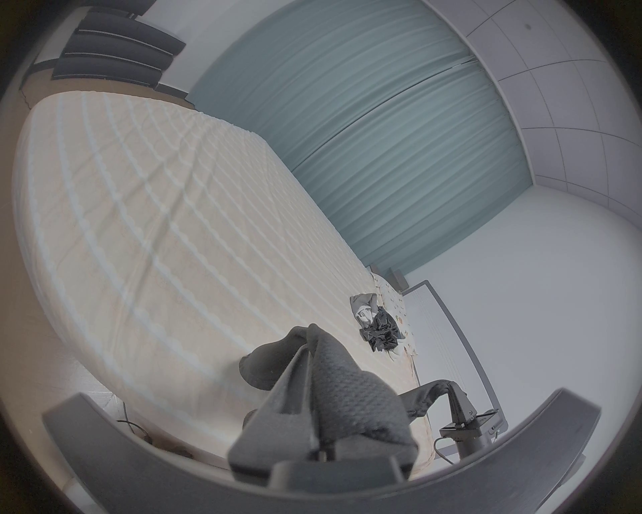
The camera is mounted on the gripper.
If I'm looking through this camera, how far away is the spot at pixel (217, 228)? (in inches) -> Approximately 14.4 in.
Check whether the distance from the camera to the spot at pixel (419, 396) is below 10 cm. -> No.
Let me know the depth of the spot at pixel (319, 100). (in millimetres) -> Approximately 1272 mm.
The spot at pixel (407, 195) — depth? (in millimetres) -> Approximately 1583 mm.
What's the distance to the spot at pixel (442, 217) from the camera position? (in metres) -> Approximately 1.627 m.
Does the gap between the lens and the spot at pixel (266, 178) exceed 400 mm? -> Yes.
